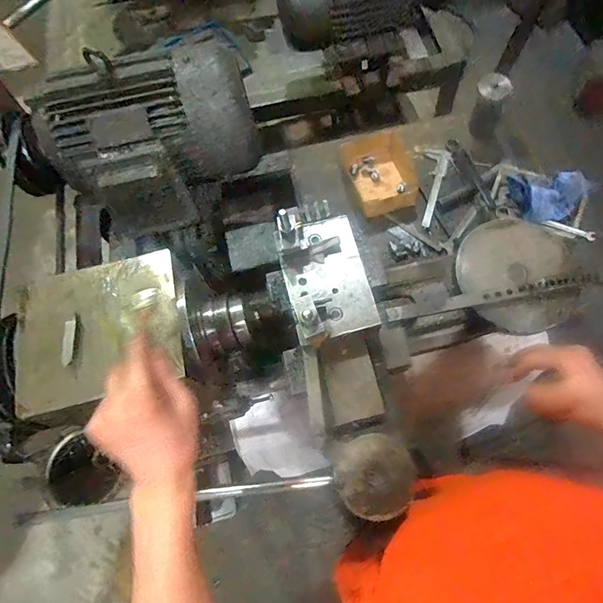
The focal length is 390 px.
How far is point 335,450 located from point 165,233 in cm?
46.4

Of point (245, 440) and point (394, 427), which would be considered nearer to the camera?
point (394, 427)

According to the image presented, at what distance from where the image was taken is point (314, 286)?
1.789ft

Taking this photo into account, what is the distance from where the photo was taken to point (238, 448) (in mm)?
672

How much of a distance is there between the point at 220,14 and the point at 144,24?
19.8cm

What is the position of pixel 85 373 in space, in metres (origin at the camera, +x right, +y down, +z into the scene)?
(-0.223, 0.077, 0.433)

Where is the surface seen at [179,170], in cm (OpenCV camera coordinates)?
(-18.2, -19.9, 63.5)

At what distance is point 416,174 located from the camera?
2.682 feet

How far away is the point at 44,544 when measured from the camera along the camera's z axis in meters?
1.270

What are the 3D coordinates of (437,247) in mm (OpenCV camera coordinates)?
(273, -106, 754)

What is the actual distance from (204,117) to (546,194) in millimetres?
611

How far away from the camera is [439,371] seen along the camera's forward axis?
648 millimetres

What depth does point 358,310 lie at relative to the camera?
52.3 centimetres

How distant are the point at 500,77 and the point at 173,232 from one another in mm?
684

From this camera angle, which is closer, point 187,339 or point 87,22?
point 187,339

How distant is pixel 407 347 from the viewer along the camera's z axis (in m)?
0.566

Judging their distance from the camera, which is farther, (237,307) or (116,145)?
(116,145)

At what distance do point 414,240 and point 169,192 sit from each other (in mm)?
447

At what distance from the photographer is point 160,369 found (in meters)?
0.343

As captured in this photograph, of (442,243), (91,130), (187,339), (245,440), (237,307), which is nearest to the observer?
(187,339)

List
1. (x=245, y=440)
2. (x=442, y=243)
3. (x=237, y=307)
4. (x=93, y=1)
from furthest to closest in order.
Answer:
1. (x=93, y=1)
2. (x=442, y=243)
3. (x=245, y=440)
4. (x=237, y=307)

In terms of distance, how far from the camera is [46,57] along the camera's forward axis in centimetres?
111.8
